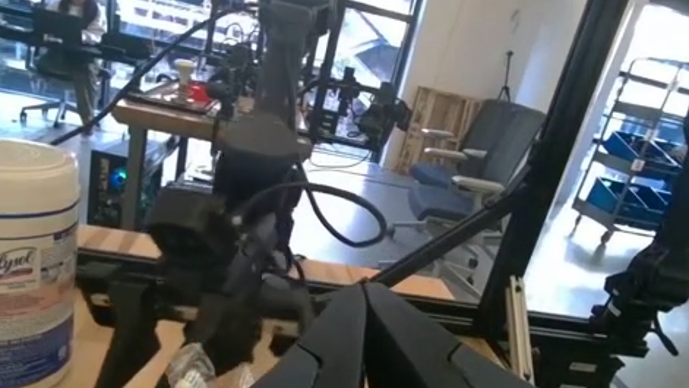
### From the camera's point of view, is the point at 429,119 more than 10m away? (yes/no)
no

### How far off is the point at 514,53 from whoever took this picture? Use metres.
Depth: 4.64m.

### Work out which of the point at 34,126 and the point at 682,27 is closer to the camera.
The point at 34,126 is the nearer one.

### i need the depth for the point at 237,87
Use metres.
I'd estimate 1.88m.

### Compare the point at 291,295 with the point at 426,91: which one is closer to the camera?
It looks like the point at 291,295 is nearer.

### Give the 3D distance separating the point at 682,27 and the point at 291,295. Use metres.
Close to 5.66m.

